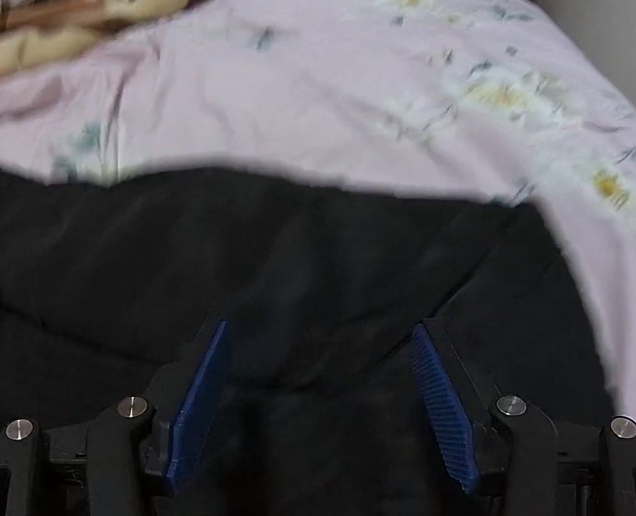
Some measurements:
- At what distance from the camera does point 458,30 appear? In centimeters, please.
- Roughly 63.6 centimeters
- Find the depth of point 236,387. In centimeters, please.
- Roughly 16.9 centimeters
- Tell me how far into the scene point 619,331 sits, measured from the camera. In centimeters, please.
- Roughly 23.6 centimeters
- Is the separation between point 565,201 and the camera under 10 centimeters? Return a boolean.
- False
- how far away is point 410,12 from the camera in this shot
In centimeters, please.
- Roughly 74.1 centimeters
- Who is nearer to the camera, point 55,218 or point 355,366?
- Point 355,366
